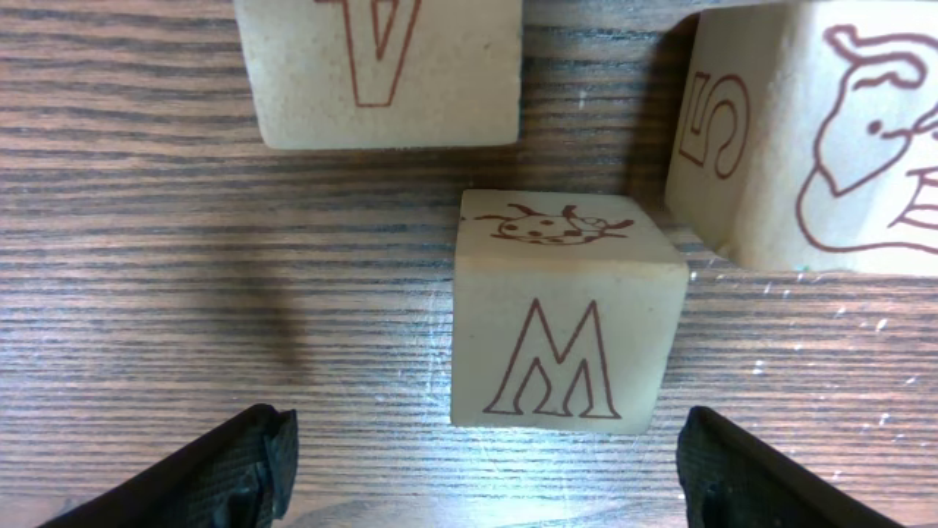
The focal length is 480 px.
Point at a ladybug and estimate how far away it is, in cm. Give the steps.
Location: (548, 228)
Endpoints: (500, 223), (627, 227)
Size in pixels = √((627 - 500)² + (227 - 223)²) = 127 px
Actual size ≈ 2.0 cm
Distance from the camera = focal length × actual size / size in pixels = 480 × 2.0 / 127 = 7.6 cm
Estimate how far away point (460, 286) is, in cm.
6.3
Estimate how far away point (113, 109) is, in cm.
8.4
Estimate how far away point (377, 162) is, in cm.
8.7
